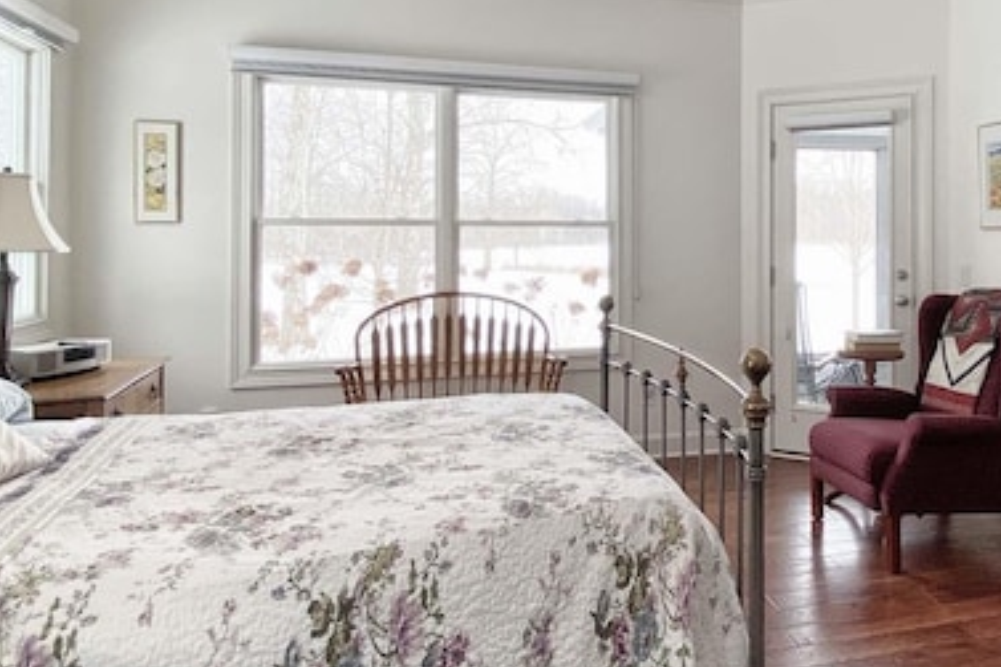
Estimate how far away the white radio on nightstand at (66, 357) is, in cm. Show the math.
Edges: (9, 365), (109, 350)
Actual size ≈ 37.4 cm
Size in the image = sqrt((109 - 9)^2 + (365 - 350)^2) = 101 px
Focal length ≈ 810 px
Distance = focal length * actual size / size in the image = 810 * 37.4 / 101 = 299.9 cm
